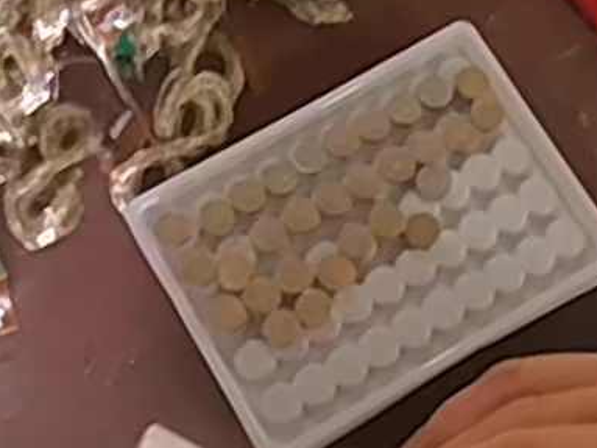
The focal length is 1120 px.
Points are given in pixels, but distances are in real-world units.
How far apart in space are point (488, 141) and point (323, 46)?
0.068m

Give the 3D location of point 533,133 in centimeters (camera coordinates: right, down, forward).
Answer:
(7.6, -2.9, 36.5)

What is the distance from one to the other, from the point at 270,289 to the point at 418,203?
0.180ft

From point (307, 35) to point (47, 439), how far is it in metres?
0.161

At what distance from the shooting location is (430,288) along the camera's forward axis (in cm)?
35.3

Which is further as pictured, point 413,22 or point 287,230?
point 413,22

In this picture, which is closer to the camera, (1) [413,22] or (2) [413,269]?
(2) [413,269]

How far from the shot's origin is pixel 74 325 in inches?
14.46

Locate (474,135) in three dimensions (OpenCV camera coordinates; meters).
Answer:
(0.057, -0.029, 0.364)

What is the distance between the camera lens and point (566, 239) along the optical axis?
359 millimetres

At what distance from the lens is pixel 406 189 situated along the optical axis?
0.358 m

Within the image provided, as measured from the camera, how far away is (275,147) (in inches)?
14.38

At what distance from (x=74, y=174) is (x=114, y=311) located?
0.047 metres

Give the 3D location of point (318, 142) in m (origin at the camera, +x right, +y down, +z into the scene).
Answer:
(0.007, -0.026, 0.363)

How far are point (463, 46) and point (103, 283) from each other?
0.143 metres

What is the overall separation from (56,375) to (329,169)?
4.36 inches

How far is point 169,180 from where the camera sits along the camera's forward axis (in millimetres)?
361

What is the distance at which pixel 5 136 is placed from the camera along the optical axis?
35.9cm

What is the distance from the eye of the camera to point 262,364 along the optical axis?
0.346 meters

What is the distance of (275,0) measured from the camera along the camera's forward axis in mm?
386

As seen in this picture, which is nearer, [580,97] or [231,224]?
[231,224]
